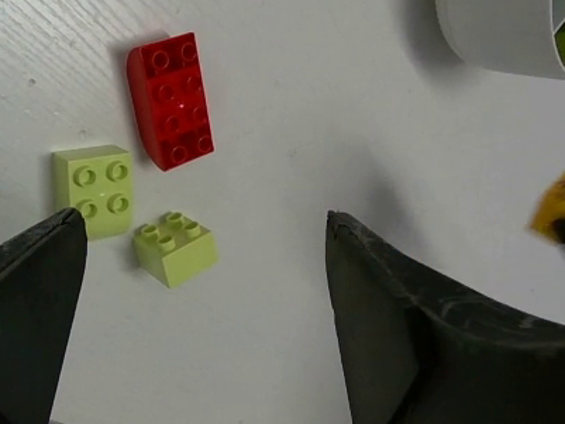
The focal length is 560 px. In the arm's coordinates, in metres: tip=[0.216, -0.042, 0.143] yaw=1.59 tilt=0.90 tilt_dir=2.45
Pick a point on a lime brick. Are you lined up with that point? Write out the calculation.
Lime brick: pixel (90, 176)
Where the gripper would land if it went straight down: (28, 141)
Error right in the picture ≈ 0.020 m
Error up in the picture ≈ -0.015 m
Picture right, in the arm's axes = (cos(yaw), sin(yaw)) = (cos(1.59), sin(1.59)) = (-0.019, 1.000)
Picture up, in the arm's axes = (-sin(yaw), cos(yaw)) = (-1.000, -0.019)
Move = error right × picture right + error up × picture up = 0.020 × (-0.019, 1.000) + (-0.015) × (-1.000, -0.019) = (0.015, 0.020) m
Goal = tip + move = (0.216, -0.042) + (0.015, 0.020) = (0.231, -0.022) m
Distance to move = √(0.015² + 0.020²) = 0.025 m
Lined up (within 0.02 m)? 0.025 ≥ 0.02, so no
